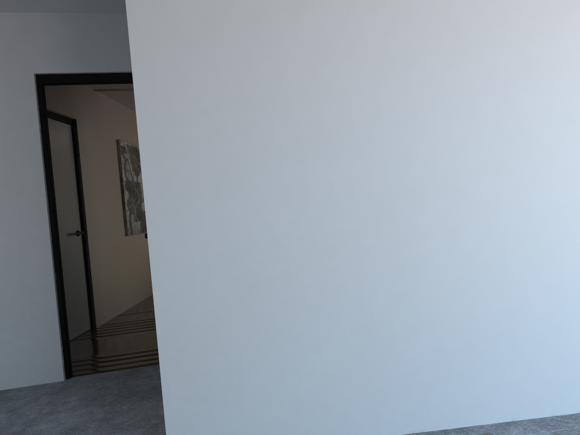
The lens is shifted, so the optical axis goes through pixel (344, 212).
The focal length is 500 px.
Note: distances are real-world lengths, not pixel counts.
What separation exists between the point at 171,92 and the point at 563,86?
5.72 ft

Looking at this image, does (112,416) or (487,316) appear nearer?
(487,316)

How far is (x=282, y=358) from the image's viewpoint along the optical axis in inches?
86.2

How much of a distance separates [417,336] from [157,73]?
1.61 meters

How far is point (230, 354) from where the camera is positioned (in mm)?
2169

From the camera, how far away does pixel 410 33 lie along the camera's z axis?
2.21 m

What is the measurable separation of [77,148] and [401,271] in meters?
4.09

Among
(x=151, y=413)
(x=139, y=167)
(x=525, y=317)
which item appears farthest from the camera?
(x=139, y=167)

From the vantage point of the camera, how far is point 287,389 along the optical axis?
219cm

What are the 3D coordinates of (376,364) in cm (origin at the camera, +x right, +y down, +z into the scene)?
(14, 68, 222)

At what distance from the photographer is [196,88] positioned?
84.1 inches

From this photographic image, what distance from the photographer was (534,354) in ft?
7.49

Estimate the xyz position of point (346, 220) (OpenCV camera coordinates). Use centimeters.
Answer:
(1, 3, 220)

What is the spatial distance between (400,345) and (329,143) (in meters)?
0.96

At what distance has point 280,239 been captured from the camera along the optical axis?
2178 mm

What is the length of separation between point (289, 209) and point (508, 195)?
0.99m

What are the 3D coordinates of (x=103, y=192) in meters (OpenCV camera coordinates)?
(-2.64, -0.22, 5.45)

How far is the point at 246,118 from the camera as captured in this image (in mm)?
2155

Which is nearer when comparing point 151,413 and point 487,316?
point 487,316

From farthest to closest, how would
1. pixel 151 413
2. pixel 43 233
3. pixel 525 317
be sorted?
pixel 43 233
pixel 151 413
pixel 525 317

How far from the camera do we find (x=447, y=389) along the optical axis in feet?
7.39

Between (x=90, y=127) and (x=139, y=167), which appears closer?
(x=90, y=127)

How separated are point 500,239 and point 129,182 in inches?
206
